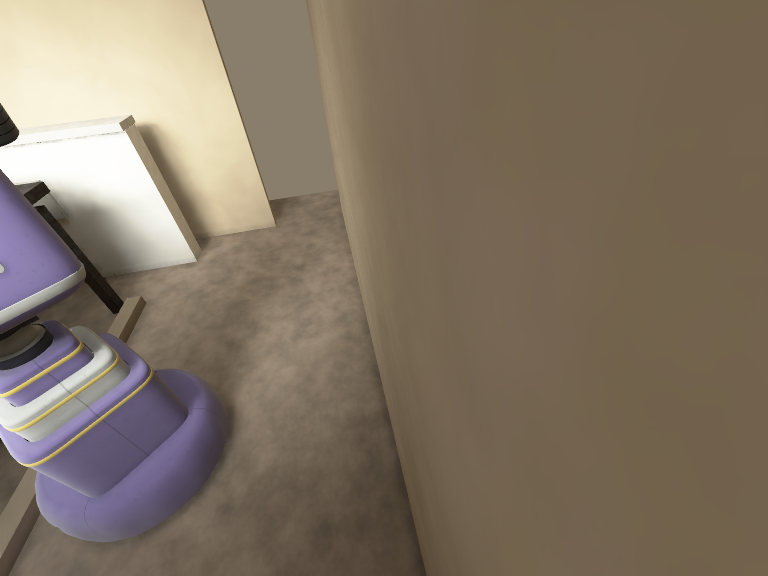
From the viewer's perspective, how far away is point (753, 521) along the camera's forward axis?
62 millimetres

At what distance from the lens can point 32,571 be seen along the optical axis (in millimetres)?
1030

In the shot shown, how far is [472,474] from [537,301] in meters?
0.192

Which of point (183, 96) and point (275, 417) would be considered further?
point (183, 96)

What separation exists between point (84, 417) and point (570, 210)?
48.42 inches

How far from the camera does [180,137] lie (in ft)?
6.748

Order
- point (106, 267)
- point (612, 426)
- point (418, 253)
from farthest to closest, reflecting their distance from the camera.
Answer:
point (106, 267), point (418, 253), point (612, 426)

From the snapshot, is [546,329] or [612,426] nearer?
[612,426]

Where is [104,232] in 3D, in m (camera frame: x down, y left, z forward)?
(-0.341, 1.716, 2.023)

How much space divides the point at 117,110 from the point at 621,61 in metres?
2.622

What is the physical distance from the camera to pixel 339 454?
123.0cm

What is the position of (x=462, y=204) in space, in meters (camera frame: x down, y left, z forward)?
(-0.044, -0.041, 0.172)

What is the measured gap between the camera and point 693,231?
6.3 centimetres

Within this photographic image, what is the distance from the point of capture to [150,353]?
167.3cm

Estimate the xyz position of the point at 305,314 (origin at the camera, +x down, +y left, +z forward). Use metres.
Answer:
(0.145, 0.430, 1.804)

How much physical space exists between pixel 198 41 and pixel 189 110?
1.209 ft

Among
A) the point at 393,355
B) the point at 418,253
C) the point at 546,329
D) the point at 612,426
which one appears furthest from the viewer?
the point at 393,355

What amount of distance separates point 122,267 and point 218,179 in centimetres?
85.9

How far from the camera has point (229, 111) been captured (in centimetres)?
202.2

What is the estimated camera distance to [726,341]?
0.061m

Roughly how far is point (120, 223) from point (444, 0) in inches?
97.99

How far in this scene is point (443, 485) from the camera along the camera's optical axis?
1.277ft
